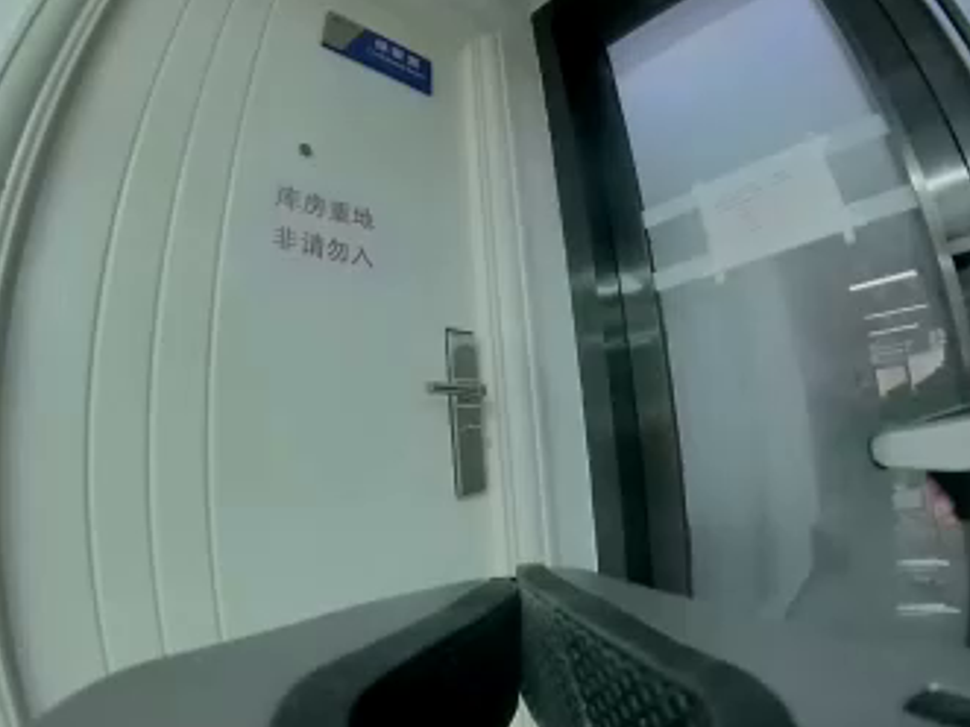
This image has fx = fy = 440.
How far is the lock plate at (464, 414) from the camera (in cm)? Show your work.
Physical size: about 33.8 cm
Edge pixels: (455, 329), (460, 496)
Size in the image = sqrt((460 - 455)^2 + (496 - 329)^2) = 167 px
Depth = focal length * physical size / size in the image = 440 * 33.8 / 167 = 89.1 cm
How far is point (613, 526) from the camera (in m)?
1.025
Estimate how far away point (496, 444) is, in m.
0.897
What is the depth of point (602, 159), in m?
1.267
